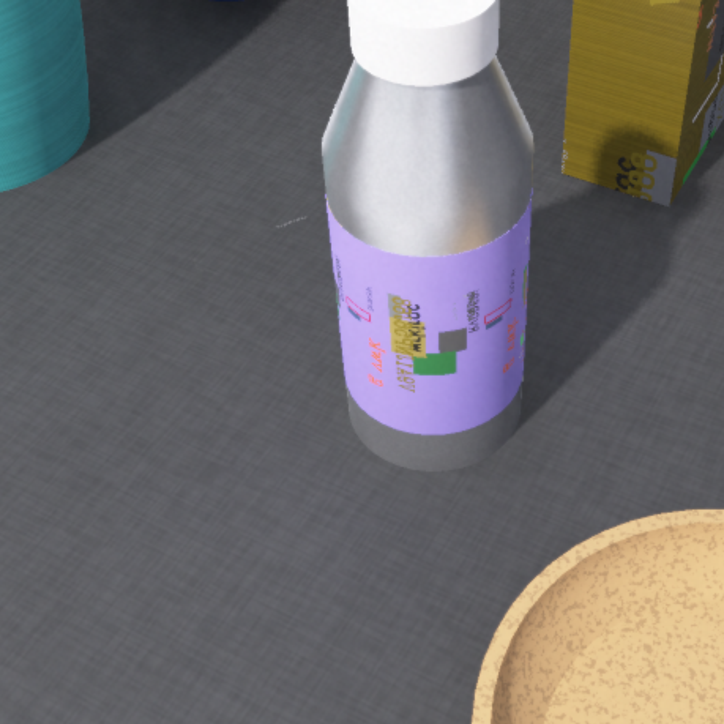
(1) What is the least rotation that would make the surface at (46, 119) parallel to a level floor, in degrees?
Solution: 82
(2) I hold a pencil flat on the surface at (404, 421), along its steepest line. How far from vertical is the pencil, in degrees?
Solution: 0
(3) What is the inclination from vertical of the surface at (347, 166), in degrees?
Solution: 22
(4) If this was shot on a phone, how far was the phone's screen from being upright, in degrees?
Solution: 47
